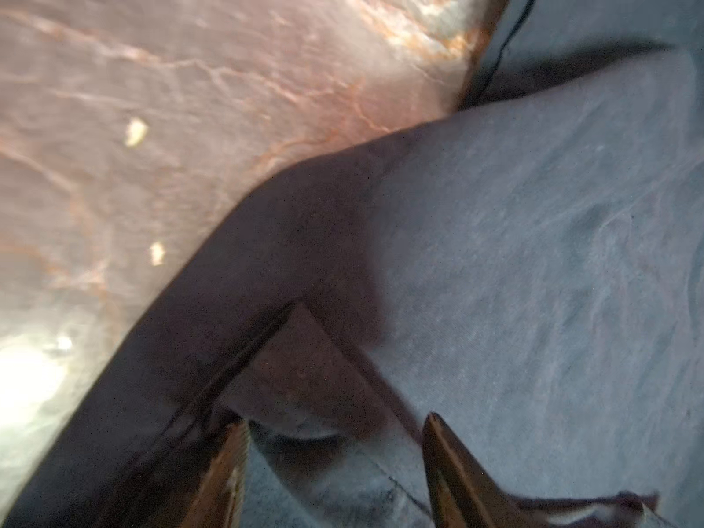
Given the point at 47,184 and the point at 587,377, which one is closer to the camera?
the point at 47,184

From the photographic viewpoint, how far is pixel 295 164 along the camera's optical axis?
0.303 feet

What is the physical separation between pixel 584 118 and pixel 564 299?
0.248ft

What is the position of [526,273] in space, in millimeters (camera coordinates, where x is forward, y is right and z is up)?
(133, 75, -4)

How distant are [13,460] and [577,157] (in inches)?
8.13

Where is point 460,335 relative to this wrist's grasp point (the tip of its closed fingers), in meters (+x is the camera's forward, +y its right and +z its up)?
(0.030, 0.050, 0.023)

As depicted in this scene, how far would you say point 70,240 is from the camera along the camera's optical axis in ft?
0.23

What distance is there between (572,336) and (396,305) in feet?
0.35

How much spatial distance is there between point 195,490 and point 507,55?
164mm

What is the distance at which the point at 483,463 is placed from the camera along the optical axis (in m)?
0.14

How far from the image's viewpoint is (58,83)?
0.210 ft

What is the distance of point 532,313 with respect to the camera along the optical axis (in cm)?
14.0

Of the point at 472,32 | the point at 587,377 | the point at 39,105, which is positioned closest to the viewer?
the point at 39,105

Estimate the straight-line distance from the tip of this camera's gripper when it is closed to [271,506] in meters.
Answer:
0.04

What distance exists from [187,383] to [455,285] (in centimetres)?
9.9

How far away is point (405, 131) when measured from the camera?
0.11 metres

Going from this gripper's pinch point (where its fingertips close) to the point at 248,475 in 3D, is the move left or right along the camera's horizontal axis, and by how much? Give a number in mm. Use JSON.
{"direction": "left", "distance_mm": 29}

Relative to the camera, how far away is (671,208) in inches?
7.30

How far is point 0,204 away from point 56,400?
0.05 meters

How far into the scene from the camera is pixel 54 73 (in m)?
0.06

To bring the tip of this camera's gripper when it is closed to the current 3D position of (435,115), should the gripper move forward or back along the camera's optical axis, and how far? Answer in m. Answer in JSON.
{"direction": "forward", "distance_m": 0.018}

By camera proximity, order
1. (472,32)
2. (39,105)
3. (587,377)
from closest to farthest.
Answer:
(39,105) < (472,32) < (587,377)

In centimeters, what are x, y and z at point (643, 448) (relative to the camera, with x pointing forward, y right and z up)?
(23.2, 21.3, -12.6)

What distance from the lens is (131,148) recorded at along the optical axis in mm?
72

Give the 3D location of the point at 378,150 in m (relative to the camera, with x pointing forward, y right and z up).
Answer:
(0.103, 0.009, 0.037)

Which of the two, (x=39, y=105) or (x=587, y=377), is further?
(x=587, y=377)
